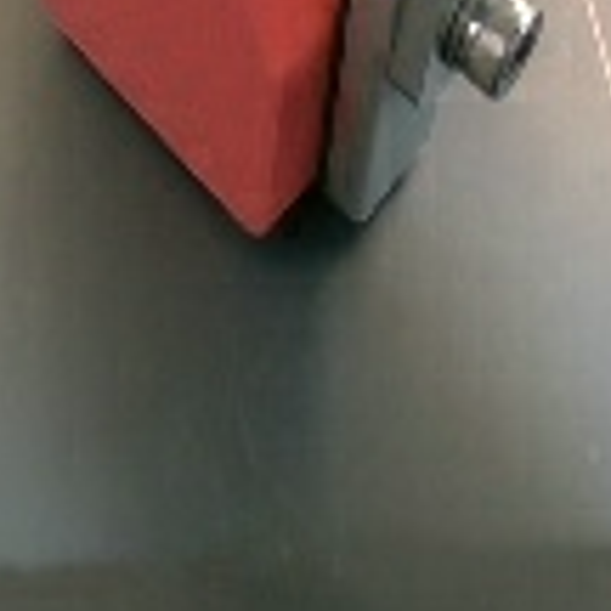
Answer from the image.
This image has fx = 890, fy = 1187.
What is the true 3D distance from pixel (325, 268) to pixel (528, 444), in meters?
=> The distance is about 0.035m.
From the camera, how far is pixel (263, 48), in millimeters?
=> About 140mm.
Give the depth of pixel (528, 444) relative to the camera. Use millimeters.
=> About 131mm.
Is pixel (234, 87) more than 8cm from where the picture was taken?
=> Yes
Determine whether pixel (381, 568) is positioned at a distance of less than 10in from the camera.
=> Yes
